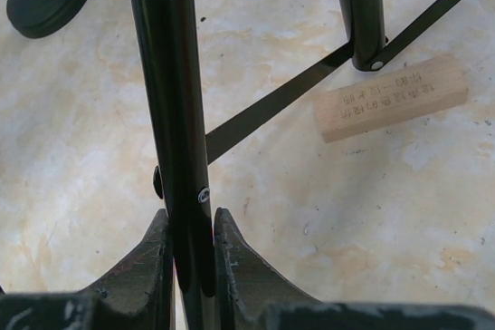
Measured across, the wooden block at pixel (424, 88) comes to 3 cm.
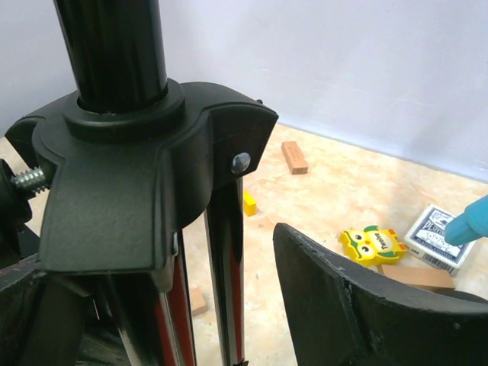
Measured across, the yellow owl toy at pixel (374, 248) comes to 7 cm.
